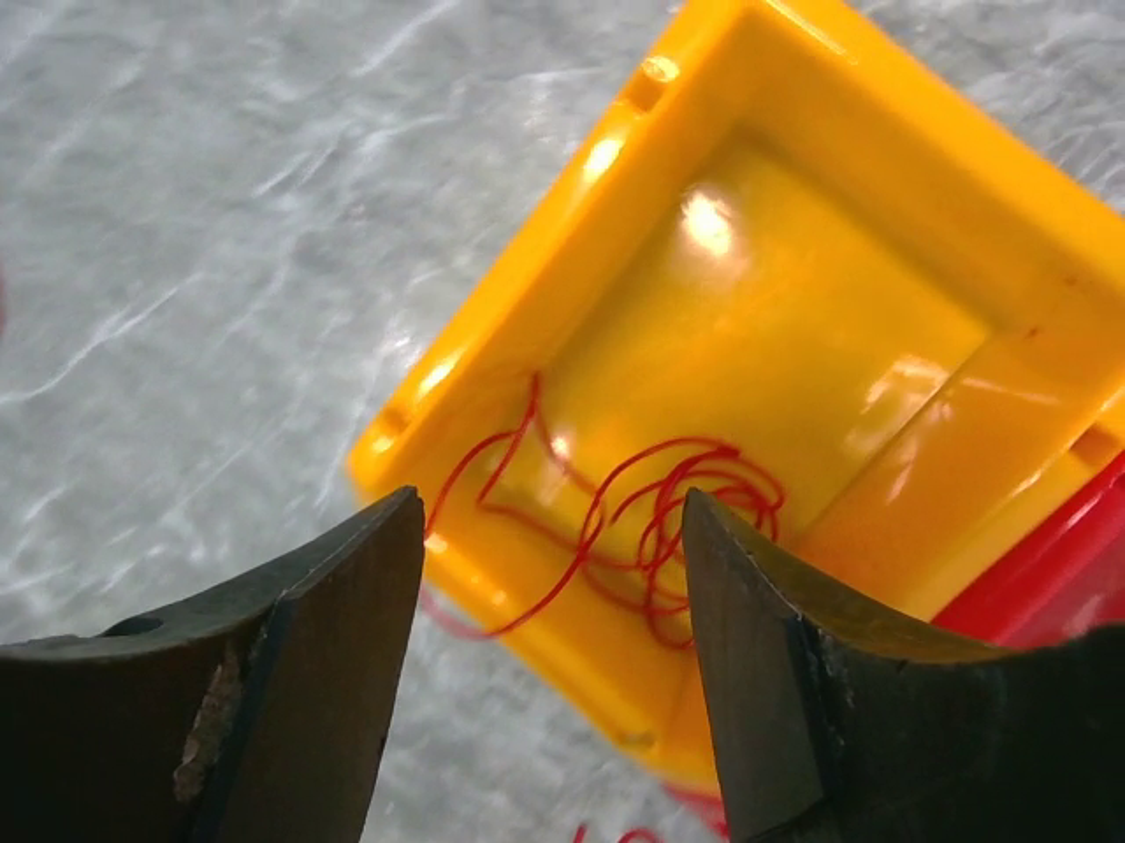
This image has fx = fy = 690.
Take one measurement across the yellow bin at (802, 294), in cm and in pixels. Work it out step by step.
True span ≈ 17.1 cm
Edges: (550, 683), (988, 117)
Apparent span = √((988 - 550)² + (683 - 117)²) = 716 px
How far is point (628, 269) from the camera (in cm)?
21.8
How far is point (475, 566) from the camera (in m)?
0.199
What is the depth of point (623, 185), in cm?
16.8
